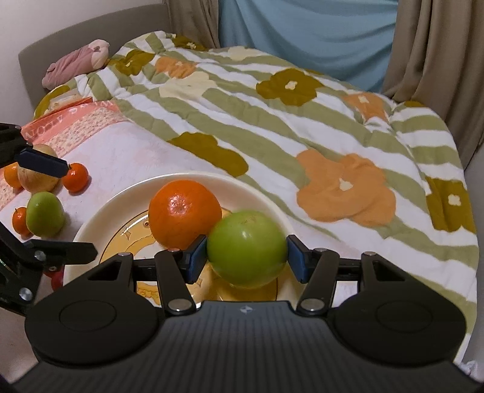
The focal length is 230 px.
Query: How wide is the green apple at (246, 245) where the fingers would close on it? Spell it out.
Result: Forty-seven millimetres.
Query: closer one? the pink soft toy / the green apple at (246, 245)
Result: The green apple.
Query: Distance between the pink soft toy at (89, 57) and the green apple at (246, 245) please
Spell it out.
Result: One thousand two hundred ten millimetres.
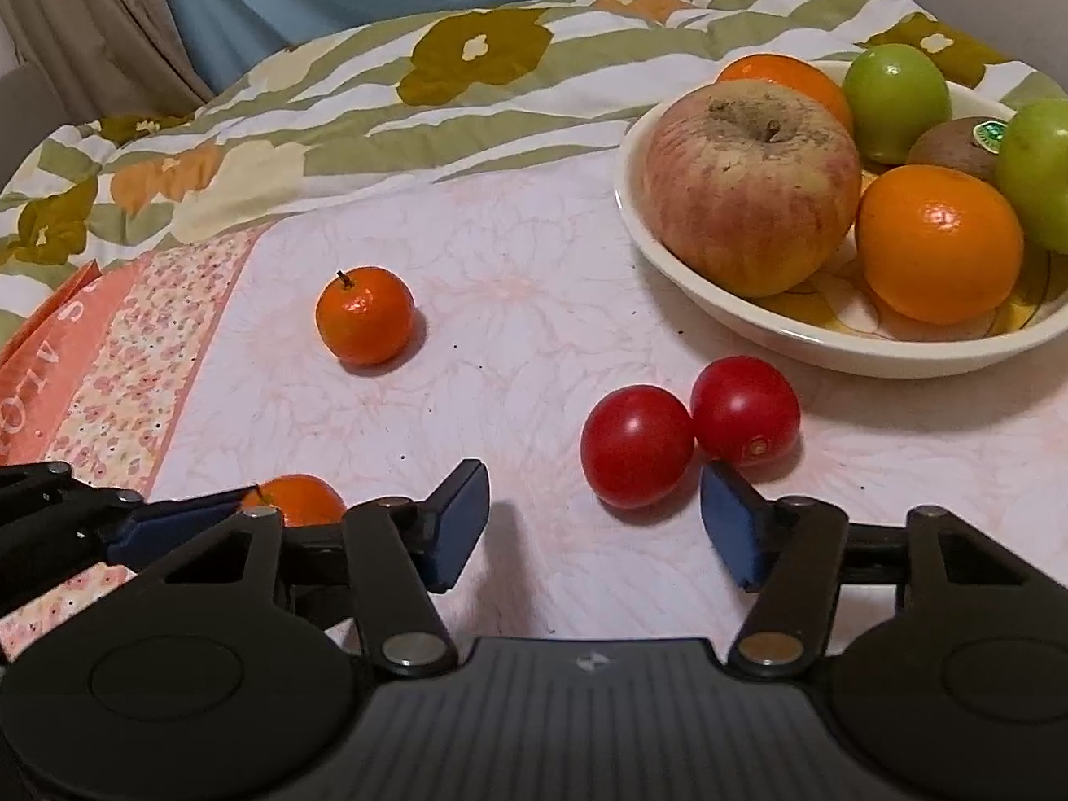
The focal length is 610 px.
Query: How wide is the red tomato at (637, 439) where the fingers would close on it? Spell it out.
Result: Thirty-one millimetres.
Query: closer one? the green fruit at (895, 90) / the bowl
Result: The bowl.
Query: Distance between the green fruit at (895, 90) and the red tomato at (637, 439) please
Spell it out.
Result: One hundred eighty-nine millimetres.
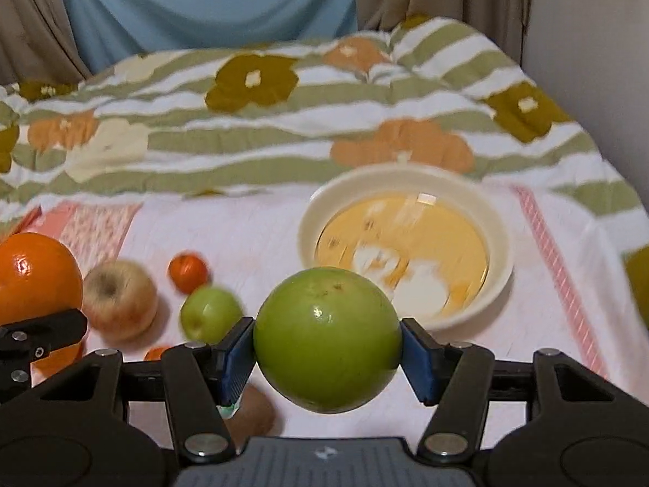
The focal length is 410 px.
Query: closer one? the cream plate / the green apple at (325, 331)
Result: The green apple.
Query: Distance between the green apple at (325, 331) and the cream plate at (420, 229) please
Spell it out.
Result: Two hundred ninety-seven millimetres.
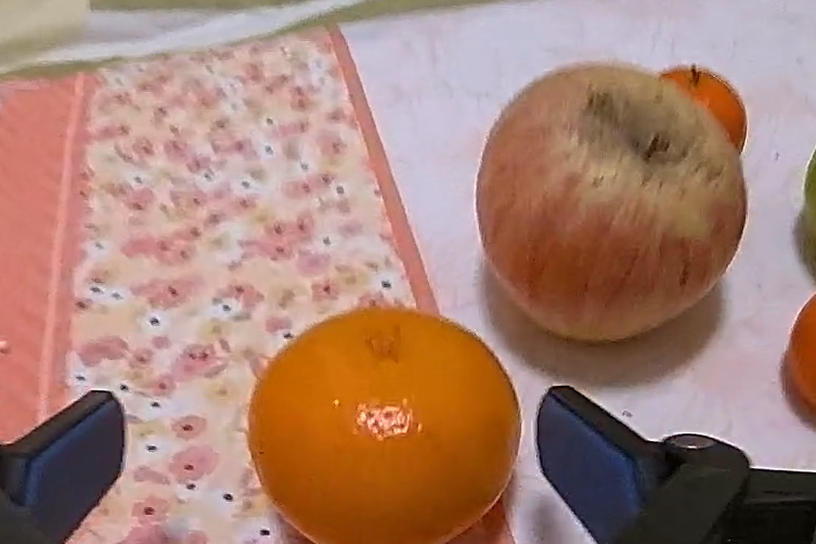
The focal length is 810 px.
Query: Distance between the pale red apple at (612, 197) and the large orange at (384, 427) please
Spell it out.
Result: Seventy-two millimetres.
